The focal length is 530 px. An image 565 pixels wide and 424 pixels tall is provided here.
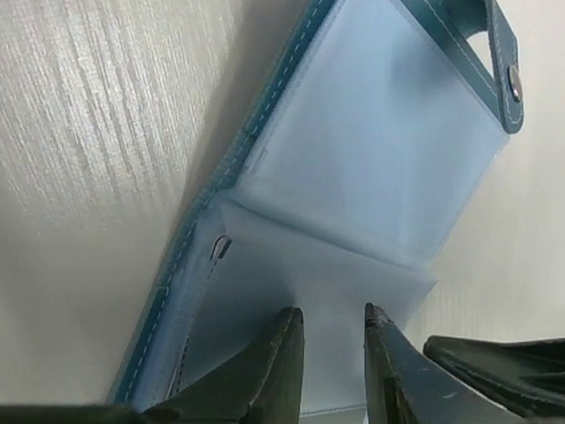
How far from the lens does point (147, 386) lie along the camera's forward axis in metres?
0.13

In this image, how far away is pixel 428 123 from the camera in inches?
6.12

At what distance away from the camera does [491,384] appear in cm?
15.8

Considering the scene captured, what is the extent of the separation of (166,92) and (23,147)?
0.03 m

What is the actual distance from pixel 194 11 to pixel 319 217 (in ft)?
0.19

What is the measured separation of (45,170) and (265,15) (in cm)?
6.3

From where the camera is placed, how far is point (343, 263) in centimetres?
15.3

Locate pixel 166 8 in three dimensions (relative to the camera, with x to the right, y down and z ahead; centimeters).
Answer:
(-2.4, -4.2, 11.6)

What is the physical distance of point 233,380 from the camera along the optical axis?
9.1 centimetres

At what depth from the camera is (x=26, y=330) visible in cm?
11.1

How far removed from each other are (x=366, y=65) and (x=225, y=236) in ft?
0.18

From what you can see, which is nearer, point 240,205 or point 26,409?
point 26,409

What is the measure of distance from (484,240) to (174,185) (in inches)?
6.29

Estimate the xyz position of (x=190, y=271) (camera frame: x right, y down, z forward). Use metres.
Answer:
(-0.022, 0.014, 0.126)

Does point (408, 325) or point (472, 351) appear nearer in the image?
point (472, 351)

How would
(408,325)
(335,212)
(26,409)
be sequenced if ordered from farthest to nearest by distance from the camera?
1. (408,325)
2. (335,212)
3. (26,409)

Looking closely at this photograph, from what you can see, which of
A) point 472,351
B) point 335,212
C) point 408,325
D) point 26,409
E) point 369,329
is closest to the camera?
point 26,409

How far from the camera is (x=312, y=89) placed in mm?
126

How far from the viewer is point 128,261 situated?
4.82 inches

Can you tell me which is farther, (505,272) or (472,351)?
(505,272)

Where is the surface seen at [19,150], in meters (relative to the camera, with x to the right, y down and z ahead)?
(-0.049, -0.011, 0.104)

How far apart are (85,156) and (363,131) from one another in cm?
6.9

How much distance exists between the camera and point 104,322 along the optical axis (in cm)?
12.2
